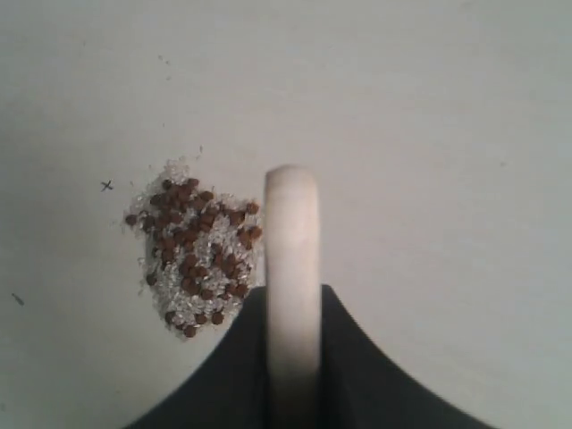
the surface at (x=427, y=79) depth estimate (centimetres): 27
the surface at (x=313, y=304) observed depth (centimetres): 8
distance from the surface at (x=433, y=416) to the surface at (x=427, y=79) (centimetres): 24
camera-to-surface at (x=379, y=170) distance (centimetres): 26
